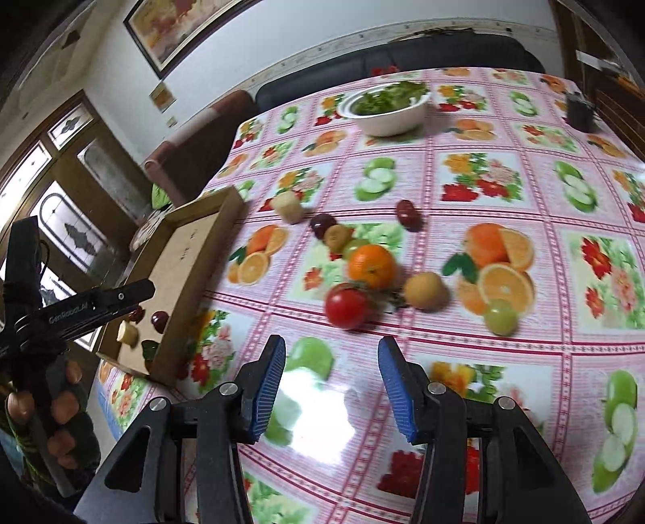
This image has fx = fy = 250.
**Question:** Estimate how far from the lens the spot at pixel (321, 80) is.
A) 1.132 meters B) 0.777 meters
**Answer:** A)

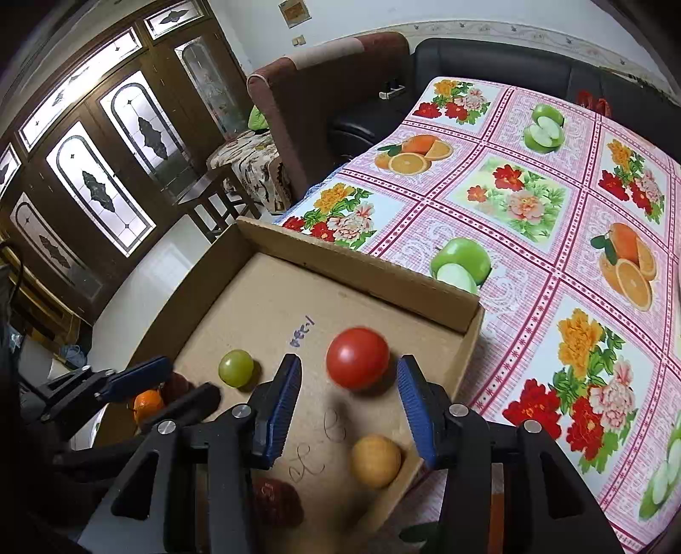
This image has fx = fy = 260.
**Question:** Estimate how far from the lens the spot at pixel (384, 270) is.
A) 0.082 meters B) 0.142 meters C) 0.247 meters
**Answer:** B)

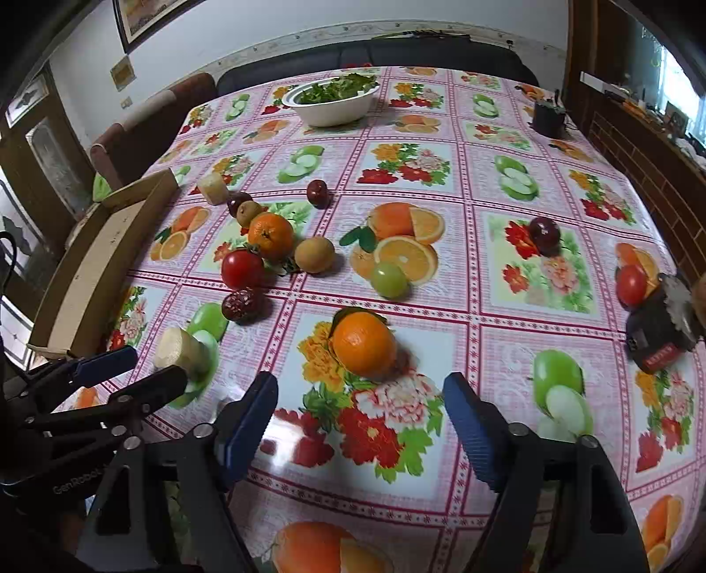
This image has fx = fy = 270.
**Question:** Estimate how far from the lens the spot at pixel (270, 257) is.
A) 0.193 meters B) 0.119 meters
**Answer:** A)

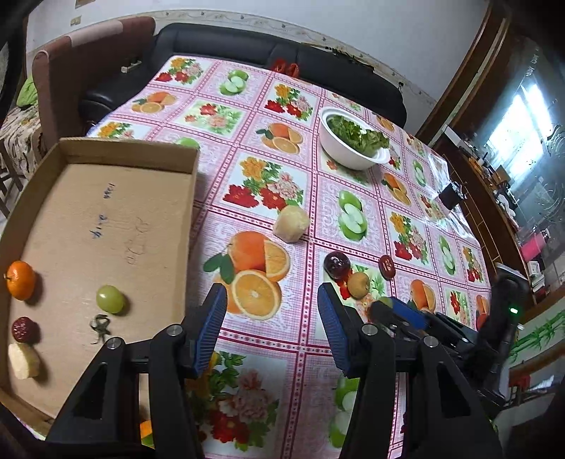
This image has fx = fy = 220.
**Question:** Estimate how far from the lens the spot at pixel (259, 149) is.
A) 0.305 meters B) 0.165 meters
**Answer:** A)

